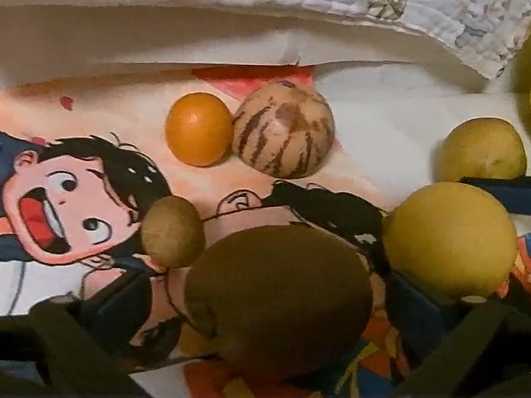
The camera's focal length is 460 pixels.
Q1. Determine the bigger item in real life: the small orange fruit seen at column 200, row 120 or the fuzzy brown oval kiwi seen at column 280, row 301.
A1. fuzzy brown oval kiwi

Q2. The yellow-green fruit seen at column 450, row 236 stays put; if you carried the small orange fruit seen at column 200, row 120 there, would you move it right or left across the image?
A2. right

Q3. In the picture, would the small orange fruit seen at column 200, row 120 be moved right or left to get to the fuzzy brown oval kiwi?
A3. right

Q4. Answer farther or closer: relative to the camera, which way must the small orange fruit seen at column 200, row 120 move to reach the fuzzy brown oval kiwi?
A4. closer

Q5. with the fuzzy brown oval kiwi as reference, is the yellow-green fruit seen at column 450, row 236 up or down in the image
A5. up

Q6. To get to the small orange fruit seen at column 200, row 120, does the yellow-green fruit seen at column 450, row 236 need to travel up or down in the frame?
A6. up

